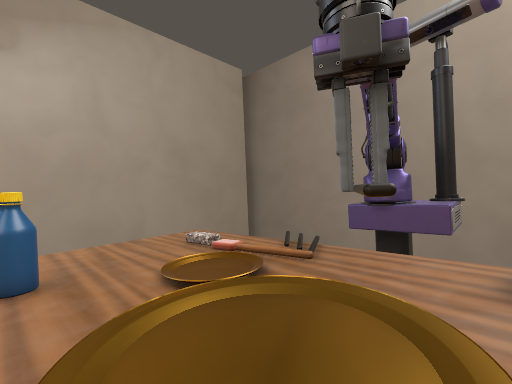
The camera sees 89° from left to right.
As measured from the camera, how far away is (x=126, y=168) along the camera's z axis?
2075 mm

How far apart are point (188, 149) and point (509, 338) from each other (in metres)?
2.470

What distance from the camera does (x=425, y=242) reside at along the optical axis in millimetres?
1979

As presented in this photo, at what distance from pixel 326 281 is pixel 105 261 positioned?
0.534 m

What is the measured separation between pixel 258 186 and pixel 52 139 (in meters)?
1.984

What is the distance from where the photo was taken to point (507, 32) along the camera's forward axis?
164.0 cm

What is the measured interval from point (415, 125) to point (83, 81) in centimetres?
247.8

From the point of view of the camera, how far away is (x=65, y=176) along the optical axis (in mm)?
1782

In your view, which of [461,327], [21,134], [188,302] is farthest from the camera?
[21,134]

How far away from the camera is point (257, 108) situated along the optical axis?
3099mm

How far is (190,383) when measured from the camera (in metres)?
0.209

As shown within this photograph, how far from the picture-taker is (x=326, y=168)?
251.6 centimetres

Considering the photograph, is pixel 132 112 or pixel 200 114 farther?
pixel 200 114

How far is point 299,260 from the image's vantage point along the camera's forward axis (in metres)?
0.571

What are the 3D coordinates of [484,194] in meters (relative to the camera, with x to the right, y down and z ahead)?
(1.522, 0.017, 1.740)

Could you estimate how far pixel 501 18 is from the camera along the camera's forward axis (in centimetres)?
165.7

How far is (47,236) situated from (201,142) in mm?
1447

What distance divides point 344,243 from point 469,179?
3.480 ft

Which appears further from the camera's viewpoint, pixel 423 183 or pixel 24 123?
pixel 423 183

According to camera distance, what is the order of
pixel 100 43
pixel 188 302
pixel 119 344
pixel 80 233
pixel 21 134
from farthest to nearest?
1. pixel 100 43
2. pixel 80 233
3. pixel 21 134
4. pixel 188 302
5. pixel 119 344

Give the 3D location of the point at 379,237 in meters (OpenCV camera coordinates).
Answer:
(0.402, 0.148, 0.851)

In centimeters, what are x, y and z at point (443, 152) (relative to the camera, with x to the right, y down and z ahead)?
(57.0, -12.0, 79.4)

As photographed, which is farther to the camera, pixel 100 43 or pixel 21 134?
pixel 100 43
